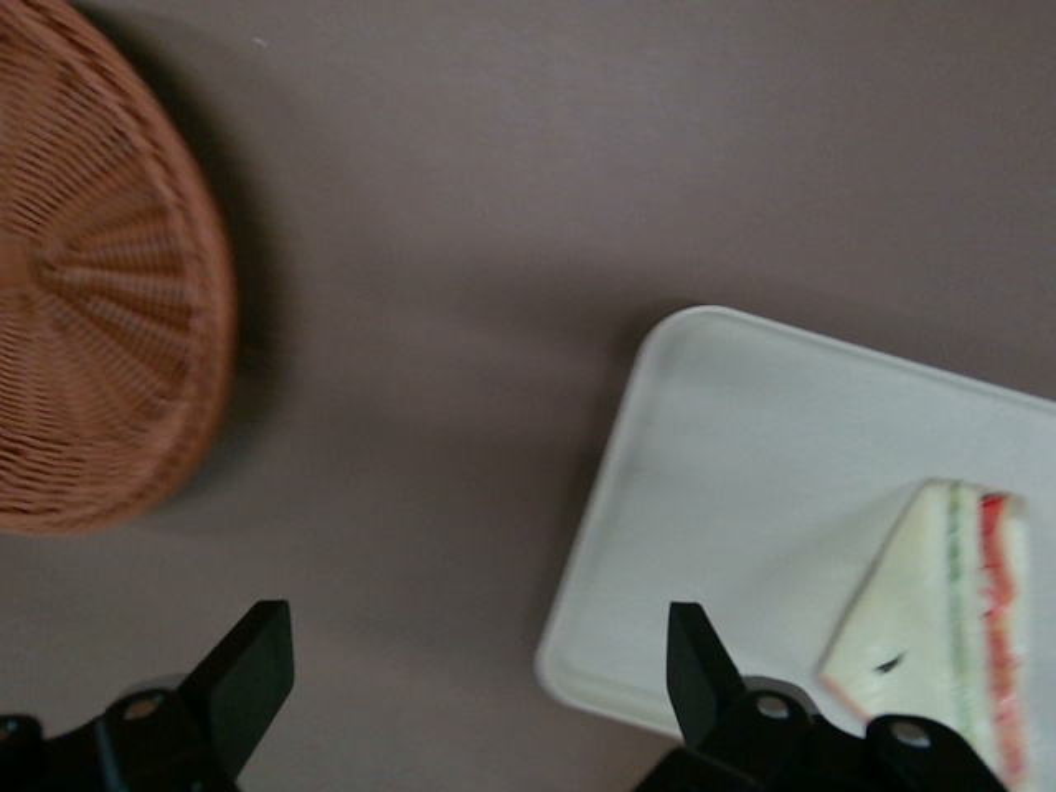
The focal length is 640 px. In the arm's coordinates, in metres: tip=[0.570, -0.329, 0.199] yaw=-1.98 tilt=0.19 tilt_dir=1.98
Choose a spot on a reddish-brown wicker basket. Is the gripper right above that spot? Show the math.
Reddish-brown wicker basket: pixel (101, 312)
Going straight down, the gripper lands at: (554, 391)
Offset right in the image ≈ -0.251 m
Offset up in the image ≈ 0.044 m
Image right, in the arm's axes = (cos(yaw), sin(yaw)) = (cos(-1.98), sin(-1.98)) = (-0.398, -0.917)
Image up, in the arm's axes = (-sin(yaw), cos(yaw)) = (0.917, -0.398)
Move = offset right * image right + offset up * image up = -0.251 * (-0.398, -0.917) + 0.044 * (0.917, -0.398) = (0.140, 0.213) m
Goal = tip + move = (0.570, -0.329) + (0.140, 0.213) = (0.710, -0.116) m
Distance to move = sqrt(0.140^2 + 0.213^2) = 0.255 m
Lined up (within 0.02 m)? 0.255 >= 0.02, so no
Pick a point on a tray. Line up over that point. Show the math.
Tray: pixel (743, 479)
Going straight down, the gripper lands at: (554, 391)
Offset right in the image ≈ 0.105 m
Offset up in the image ≈ -0.048 m
Image right, in the arm's axes = (cos(yaw), sin(yaw)) = (cos(-1.98), sin(-1.98)) = (-0.398, -0.917)
Image up, in the arm's axes = (-sin(yaw), cos(yaw)) = (0.917, -0.398)
Move = offset right * image right + offset up * image up = 0.105 * (-0.398, -0.917) + (-0.048) * (0.917, -0.398) = (-0.086, -0.077) m
Goal = tip + move = (0.570, -0.329) + (-0.086, -0.077) = (0.484, -0.406) m
Distance to move = sqrt((-0.086)^2 + (-0.077)^2) = 0.115 m
Lined up to begin with (within 0.02 m)? 0.115 >= 0.02, so no
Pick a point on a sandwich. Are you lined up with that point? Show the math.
Sandwich: pixel (941, 611)
Going straight down, the gripper lands at: (554, 391)
Offset right in the image ≈ 0.224 m
Offset up in the image ≈ -0.127 m
Image right, in the arm's axes = (cos(yaw), sin(yaw)) = (cos(-1.98), sin(-1.98)) = (-0.398, -0.917)
Image up, in the arm's axes = (-sin(yaw), cos(yaw)) = (0.917, -0.398)
Move = offset right * image right + offset up * image up = 0.224 * (-0.398, -0.917) + (-0.127) * (0.917, -0.398) = (-0.206, -0.155) m
Goal = tip + move = (0.570, -0.329) + (-0.206, -0.155) = (0.364, -0.484) m
Distance to move = sqrt((-0.206)^2 + (-0.155)^2) = 0.258 m
Lined up (within 0.02 m)? 0.258 >= 0.02, so no
